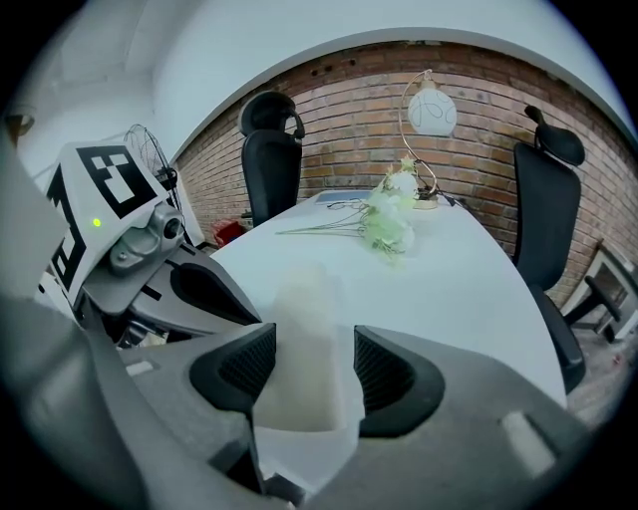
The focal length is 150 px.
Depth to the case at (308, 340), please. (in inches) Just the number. 5
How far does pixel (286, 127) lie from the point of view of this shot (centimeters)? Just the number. 70
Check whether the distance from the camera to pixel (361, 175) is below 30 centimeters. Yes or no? no
